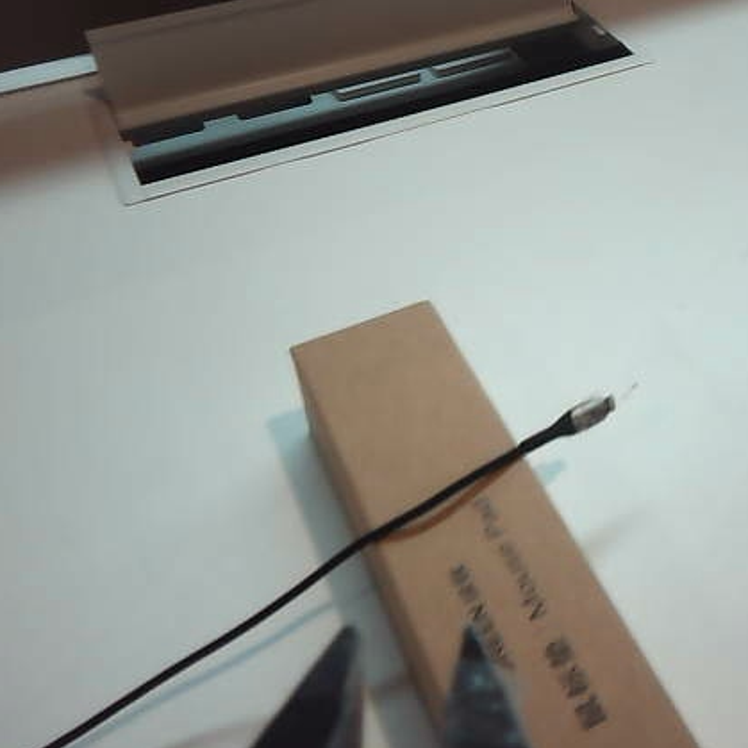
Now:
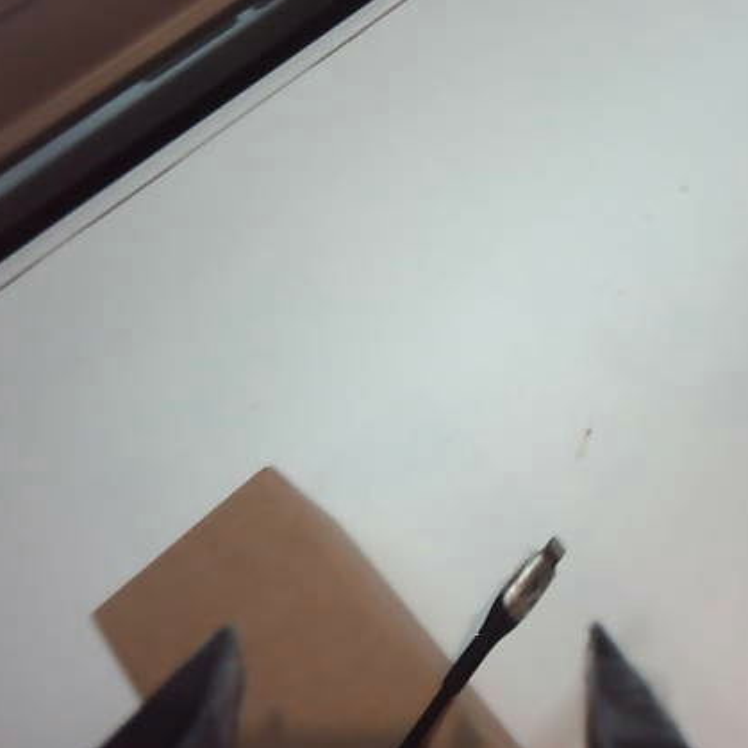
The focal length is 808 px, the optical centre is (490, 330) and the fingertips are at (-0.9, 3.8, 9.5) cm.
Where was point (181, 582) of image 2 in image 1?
[357, 346]
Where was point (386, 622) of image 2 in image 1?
[485, 406]
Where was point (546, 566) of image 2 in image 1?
[603, 409]
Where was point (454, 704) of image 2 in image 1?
[521, 461]
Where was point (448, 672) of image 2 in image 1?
[521, 442]
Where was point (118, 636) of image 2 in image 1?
[303, 364]
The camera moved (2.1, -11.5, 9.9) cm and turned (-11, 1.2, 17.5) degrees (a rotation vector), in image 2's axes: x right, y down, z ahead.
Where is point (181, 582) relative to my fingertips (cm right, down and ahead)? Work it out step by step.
Same point in image 1: (357, 346)
Lens distortion: small
Without the rotation = (357, 346) rotated by (11, -1.2, -17.5) degrees = (326, 234)
Disparity in y = 234 - 582 = -348 px
Pixels from centre = 234 - 330 = -96 px
Depth = (focal length * move down - pixels from centre * move ahead) / disparity = (808 * (-11.5) - (-96) * 9.9) / (-348) = (-9292 - (-950.4)) / (-348) = -8341.6 / (-348) = 24.0 cm
Right of the camera = (x - centre x) * depth / focal length = (181 - 490) * 24.0 / 808 = -9.2 cm
Down from the camera = (y - centre y) * depth / focal length = (582 - 330) * 24.0 / 808 = 7.5 cm
From the fingertips = (right, down, depth) - fingertips = (-9.2, 7.5, 24.0) - (-0.9, 3.8, 9.5) = (-8.3, 3.7, 14.5) cm
Is that point where the fingertips would close? no
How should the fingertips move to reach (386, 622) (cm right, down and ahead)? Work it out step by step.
Same point in image 1: (485, 406)
Lens distortion: small
Without the rotation = (485, 406) rotated by (11, -1.2, -17.5) degrees = (468, 253)
Disparity in y = 253 - 622 = -369 px
Pixels from centre = 253 - 330 = -77 px
Depth = (focal length * move down - pixels from centre * move ahead) / disparity = (808 * (-11.5) - (-77) * 9.9) / (-369) = (-9292 - (-762.3)) / (-369) = -8529.7 / (-369) = 23.1 cm
Right of the camera = (x - centre x) * depth / focal length = (386 - 490) * 23.1 / 808 = -3.0 cm
Down from the camera = (y - centre y) * depth / focal length = (622 - 330) * 23.1 / 808 = 8.3 cm
From the fingertips = (right, down, depth) - fingertips = (-3.0, 8.3, 23.1) - (-0.9, 3.8, 9.5) = (-2.1, 4.5, 13.6) cm
Is that point where the fingertips would close? no
